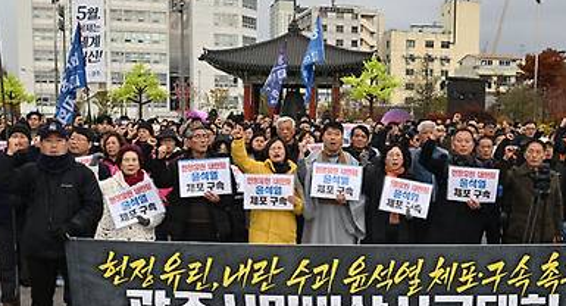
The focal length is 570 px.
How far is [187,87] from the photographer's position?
71.1 m

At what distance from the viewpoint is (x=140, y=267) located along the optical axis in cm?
481

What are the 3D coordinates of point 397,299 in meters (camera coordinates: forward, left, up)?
(4.61, -0.94, -1.19)

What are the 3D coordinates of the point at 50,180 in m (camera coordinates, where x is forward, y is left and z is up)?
(5.25, 2.05, -0.24)

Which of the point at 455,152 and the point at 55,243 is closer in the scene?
the point at 55,243

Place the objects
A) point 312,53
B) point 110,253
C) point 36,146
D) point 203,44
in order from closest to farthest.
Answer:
point 110,253 → point 36,146 → point 312,53 → point 203,44

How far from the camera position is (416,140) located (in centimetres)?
835

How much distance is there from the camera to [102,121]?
1306 cm

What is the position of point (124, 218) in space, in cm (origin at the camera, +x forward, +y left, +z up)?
(550, 148, -61)

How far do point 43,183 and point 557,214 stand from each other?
192 inches

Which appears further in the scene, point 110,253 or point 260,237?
point 260,237

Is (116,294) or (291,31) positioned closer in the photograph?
(116,294)

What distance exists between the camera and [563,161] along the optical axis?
9.07 meters

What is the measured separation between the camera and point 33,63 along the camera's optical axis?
232 ft

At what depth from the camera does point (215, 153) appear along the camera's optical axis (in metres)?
6.66

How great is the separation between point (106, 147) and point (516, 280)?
4.84m

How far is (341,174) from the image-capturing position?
5480mm

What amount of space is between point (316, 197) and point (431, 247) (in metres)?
1.42

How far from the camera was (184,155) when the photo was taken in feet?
22.6

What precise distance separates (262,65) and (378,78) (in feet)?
75.4

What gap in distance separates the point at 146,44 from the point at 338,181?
7034 centimetres

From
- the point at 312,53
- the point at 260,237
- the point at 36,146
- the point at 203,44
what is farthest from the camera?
the point at 203,44

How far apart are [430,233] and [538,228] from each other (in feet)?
3.63
